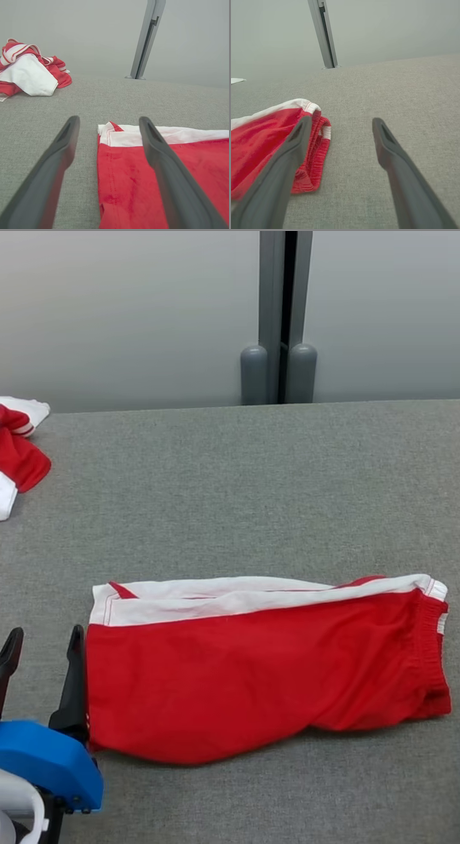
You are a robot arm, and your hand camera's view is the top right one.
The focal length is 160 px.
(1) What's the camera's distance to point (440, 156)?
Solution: 18.9cm or so.
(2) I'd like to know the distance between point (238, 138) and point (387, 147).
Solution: About 19.0cm apart.
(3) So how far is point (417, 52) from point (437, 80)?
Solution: Close to 42.1cm.
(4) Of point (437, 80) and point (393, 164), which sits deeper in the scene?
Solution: I think point (437, 80).
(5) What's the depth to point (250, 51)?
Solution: The camera is 71.3cm from point (250, 51).
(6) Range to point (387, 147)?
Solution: 8.4cm, roughly.
